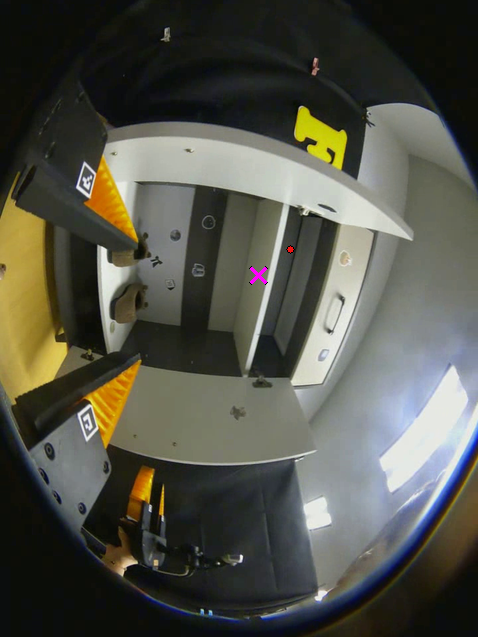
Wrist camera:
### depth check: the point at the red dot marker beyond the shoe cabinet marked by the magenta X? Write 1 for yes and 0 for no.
1

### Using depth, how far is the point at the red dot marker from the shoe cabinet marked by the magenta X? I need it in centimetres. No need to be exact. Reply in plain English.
A straight line from the point at the red dot marker to the shoe cabinet marked by the magenta X would be 23 cm long.

